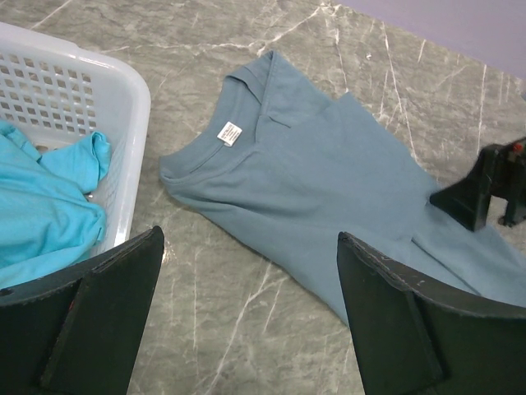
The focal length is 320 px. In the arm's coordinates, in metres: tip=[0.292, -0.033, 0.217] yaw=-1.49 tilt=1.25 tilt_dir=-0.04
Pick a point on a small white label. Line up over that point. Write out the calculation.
Small white label: pixel (231, 132)
Where the gripper would land: (189, 280)
Offset right in the image ≈ 0.033 m
Offset up in the image ≈ 0.178 m
Image right, in the arm's axes = (cos(yaw), sin(yaw)) = (cos(-1.49), sin(-1.49)) = (0.081, -0.997)
Image up, in the arm's axes = (-sin(yaw), cos(yaw)) = (0.997, 0.081)
Move = offset right · image right + offset up · image up = 0.033 · (0.081, -0.997) + 0.178 · (0.997, 0.081) = (0.180, -0.018) m
Goal = tip + move = (0.292, -0.033) + (0.180, -0.018) = (0.472, -0.051) m
Distance to move = √(0.180² + (-0.018)²) = 0.181 m
Lined up before moving (within 0.02 m)? 0.181 ≥ 0.02, so no
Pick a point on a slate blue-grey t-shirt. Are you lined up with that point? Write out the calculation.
Slate blue-grey t-shirt: pixel (313, 170)
Where the gripper would land: (189, 280)
Offset right in the image ≈ 0.145 m
Offset up in the image ≈ 0.146 m
Image right, in the arm's axes = (cos(yaw), sin(yaw)) = (cos(-1.49), sin(-1.49)) = (0.081, -0.997)
Image up, in the arm's axes = (-sin(yaw), cos(yaw)) = (0.997, 0.081)
Move = offset right · image right + offset up · image up = 0.145 · (0.081, -0.997) + 0.146 · (0.997, 0.081) = (0.157, -0.133) m
Goal = tip + move = (0.292, -0.033) + (0.157, -0.133) = (0.449, -0.166) m
Distance to move = √(0.157² + (-0.133)²) = 0.206 m
Lined up (within 0.02 m)? 0.206 ≥ 0.02, so no
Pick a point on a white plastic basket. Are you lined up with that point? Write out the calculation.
White plastic basket: pixel (62, 90)
Where the gripper would land: (189, 280)
Offset right in the image ≈ -0.130 m
Offset up in the image ≈ 0.142 m
Image right, in the arm's axes = (cos(yaw), sin(yaw)) = (cos(-1.49), sin(-1.49)) = (0.081, -0.997)
Image up, in the arm's axes = (-sin(yaw), cos(yaw)) = (0.997, 0.081)
Move = offset right · image right + offset up · image up = -0.130 · (0.081, -0.997) + 0.142 · (0.997, 0.081) = (0.131, 0.141) m
Goal = tip + move = (0.292, -0.033) + (0.131, 0.141) = (0.423, 0.108) m
Distance to move = √(0.131² + 0.141²) = 0.192 m
Lined up (within 0.02 m)? 0.192 ≥ 0.02, so no
